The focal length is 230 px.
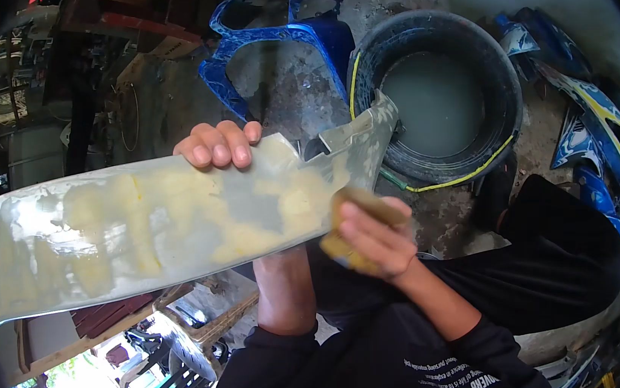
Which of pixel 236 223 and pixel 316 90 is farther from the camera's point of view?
pixel 316 90

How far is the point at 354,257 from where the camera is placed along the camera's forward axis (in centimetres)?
21.5

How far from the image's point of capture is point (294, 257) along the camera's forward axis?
0.20 m

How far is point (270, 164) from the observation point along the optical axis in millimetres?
182

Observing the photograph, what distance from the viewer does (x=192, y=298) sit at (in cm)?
128.3

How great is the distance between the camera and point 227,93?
1.981ft

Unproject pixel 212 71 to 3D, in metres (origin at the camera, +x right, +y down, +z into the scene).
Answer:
(-0.267, -0.334, 0.529)

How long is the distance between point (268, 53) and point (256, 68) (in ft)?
0.24

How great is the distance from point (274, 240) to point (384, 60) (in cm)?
45.1

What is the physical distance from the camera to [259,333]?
0.30m

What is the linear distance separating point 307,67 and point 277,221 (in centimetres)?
65.6

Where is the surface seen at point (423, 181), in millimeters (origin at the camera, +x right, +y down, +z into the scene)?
(195, -21, 367)

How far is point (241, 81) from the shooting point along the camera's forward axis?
80.4 centimetres

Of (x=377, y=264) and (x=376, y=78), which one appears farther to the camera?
(x=376, y=78)

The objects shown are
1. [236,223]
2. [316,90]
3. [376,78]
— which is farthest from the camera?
[316,90]

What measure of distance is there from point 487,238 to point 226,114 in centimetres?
102.4

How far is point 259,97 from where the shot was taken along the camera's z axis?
778 millimetres

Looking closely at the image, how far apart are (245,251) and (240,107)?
24.15 inches

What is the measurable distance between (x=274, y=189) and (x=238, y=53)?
869mm

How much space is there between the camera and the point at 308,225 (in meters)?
0.19

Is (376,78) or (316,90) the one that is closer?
(376,78)

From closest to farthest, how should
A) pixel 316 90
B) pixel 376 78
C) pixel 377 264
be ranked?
pixel 377 264, pixel 376 78, pixel 316 90

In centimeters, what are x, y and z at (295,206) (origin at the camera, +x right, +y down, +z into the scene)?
(-1.2, 1.0, 18.4)
